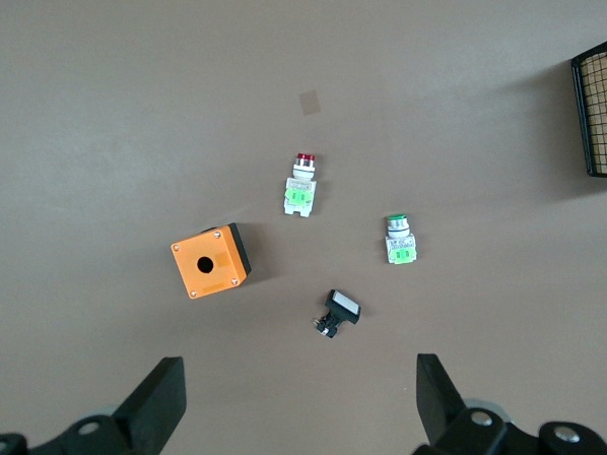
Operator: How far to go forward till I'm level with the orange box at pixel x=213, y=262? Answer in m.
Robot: 0.332 m
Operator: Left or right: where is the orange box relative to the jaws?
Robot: left
